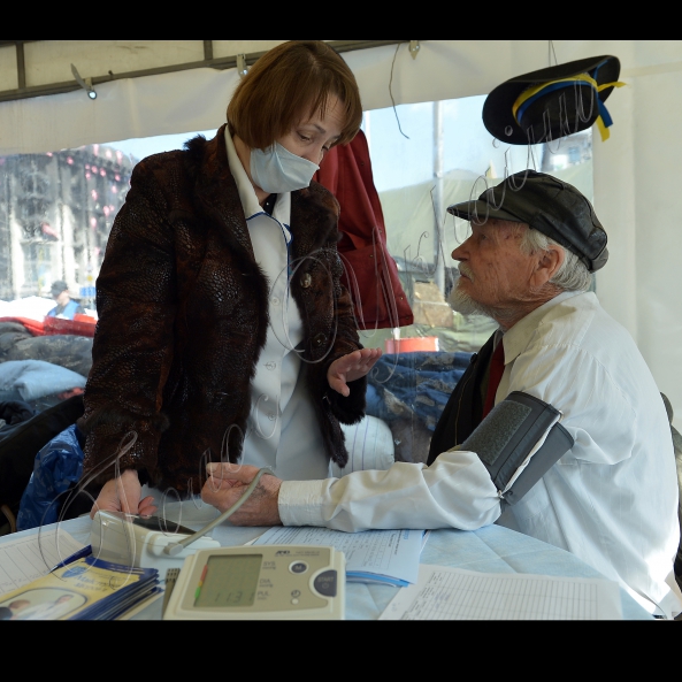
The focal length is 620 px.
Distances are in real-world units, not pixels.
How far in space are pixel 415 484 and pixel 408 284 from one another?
1791 mm

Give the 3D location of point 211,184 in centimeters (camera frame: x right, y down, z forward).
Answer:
(-30, -37, 144)

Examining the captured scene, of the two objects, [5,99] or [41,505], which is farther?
[5,99]

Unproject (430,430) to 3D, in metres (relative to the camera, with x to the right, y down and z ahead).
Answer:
(0.40, 0.40, 2.82)

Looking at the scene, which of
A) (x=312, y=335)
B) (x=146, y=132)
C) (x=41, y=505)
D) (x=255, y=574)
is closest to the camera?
(x=255, y=574)

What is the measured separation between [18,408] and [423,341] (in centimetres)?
200

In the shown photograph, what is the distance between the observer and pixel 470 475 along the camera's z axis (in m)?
1.13

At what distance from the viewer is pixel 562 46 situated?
2468 mm

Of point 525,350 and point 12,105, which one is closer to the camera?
point 525,350

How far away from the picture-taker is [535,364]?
1.30m

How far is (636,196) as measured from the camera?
95.9 inches

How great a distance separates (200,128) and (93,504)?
2106mm

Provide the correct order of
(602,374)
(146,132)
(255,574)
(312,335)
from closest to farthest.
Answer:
(255,574), (602,374), (312,335), (146,132)

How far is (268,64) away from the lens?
1380mm

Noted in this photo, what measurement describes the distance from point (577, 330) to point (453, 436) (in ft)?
1.98

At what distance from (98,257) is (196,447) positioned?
7.12 feet

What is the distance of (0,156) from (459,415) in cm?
268

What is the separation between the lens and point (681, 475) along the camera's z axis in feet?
5.91

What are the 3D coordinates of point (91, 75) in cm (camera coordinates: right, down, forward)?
(-118, -125, 288)

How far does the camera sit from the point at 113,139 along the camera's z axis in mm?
2944

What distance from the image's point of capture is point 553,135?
8.30ft

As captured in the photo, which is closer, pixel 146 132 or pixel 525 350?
pixel 525 350

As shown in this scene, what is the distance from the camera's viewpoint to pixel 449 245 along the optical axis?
2.81m
